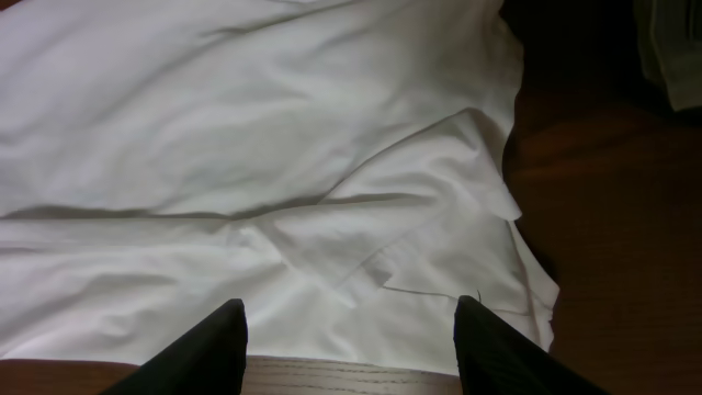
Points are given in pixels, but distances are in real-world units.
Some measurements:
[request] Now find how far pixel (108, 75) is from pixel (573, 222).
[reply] 0.352 metres
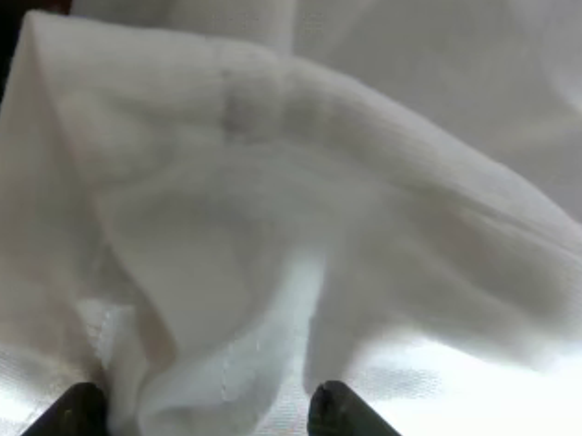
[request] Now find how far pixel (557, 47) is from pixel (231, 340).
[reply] 0.063 metres
